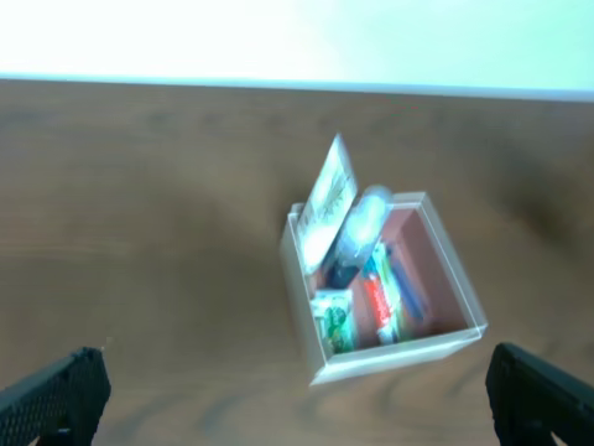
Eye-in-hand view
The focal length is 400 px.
**Question:** farther from camera: the spot at pixel (x=463, y=76) or the spot at pixel (x=159, y=289)?
A. the spot at pixel (x=463, y=76)
B. the spot at pixel (x=159, y=289)
**Answer:** A

